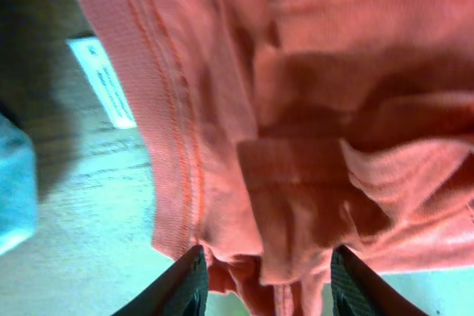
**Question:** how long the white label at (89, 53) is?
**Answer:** 3.4 centimeters

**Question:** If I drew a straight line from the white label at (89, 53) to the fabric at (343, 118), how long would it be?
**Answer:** 9.2 centimeters

